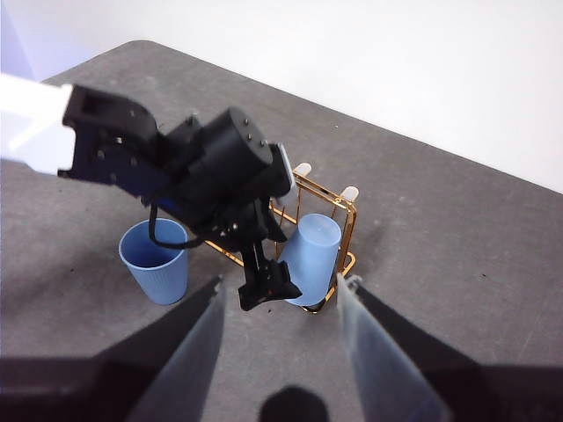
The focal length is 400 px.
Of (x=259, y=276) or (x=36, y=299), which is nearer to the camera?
(x=259, y=276)

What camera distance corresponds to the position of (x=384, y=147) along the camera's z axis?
0.84m

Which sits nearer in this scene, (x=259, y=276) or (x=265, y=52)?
(x=259, y=276)

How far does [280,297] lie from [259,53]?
703 millimetres

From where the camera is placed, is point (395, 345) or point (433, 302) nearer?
point (395, 345)

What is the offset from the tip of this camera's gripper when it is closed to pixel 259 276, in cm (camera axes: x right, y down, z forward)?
(-2.8, 4.1, 26.4)

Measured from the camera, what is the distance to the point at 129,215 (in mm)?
668

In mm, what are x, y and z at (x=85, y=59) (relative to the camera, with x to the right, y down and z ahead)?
(-640, -476, 1259)

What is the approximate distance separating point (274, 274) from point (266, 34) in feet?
2.23

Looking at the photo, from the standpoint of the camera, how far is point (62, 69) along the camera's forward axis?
1.34m

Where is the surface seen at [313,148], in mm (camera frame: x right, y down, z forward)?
(53, -129, 825)

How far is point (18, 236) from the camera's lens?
24.48 inches

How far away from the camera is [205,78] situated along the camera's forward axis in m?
0.97

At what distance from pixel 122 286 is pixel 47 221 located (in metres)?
0.19

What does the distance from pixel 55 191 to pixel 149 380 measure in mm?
729

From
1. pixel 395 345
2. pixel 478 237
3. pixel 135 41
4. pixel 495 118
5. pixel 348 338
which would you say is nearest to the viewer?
pixel 395 345

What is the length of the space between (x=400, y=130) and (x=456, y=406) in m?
0.87

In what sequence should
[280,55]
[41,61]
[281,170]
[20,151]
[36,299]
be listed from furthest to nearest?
1. [41,61]
2. [280,55]
3. [36,299]
4. [281,170]
5. [20,151]

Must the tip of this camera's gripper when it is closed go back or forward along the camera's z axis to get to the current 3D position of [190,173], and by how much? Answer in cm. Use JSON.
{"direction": "forward", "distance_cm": 19.3}

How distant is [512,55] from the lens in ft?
2.23

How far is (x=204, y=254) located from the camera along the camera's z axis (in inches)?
24.70

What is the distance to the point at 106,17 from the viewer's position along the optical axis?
3.605ft

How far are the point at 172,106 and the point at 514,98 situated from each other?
686 millimetres

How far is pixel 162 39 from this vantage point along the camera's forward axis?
3.484 ft

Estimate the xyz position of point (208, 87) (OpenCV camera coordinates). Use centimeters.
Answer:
(-19.0, -29.3, 95.1)

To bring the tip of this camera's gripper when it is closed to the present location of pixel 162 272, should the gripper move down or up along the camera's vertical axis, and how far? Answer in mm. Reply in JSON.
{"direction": "down", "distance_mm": 53}

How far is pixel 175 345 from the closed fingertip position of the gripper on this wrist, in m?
0.06
